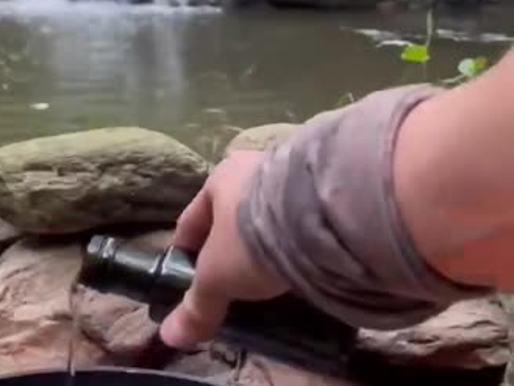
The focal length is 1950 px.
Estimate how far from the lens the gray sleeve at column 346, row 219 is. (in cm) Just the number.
113.1
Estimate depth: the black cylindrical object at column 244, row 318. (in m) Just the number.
1.325
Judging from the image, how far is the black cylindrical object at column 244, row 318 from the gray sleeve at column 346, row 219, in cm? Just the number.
21.3
